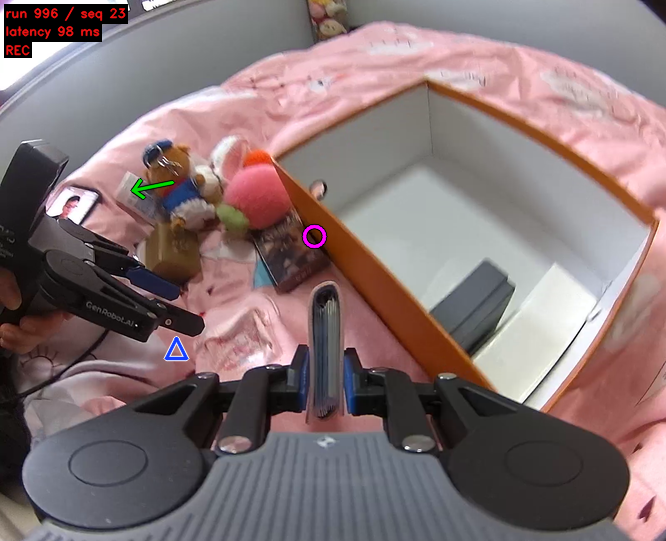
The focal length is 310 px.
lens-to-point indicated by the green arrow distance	33.9cm
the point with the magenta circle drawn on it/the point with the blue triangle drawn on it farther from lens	The point with the magenta circle drawn on it
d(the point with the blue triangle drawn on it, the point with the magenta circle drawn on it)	18.7cm
